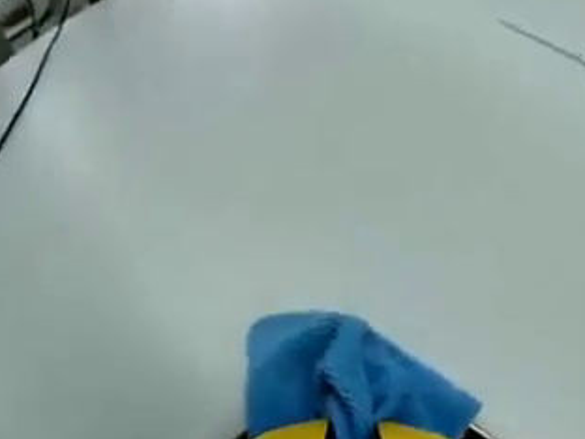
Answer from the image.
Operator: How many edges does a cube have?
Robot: A cube has 12 edges.
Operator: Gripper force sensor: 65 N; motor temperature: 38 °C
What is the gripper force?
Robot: The gripper force sensor reads 65 N.
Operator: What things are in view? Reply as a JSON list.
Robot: ["cloth", "gripper fingers", "table", "cable"]
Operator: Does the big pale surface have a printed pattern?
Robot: No, it looks plain and smooth.
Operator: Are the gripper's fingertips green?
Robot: No, they're yellow.
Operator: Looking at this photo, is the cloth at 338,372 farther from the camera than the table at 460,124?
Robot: no
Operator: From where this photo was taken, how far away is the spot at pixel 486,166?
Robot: 19.9 cm
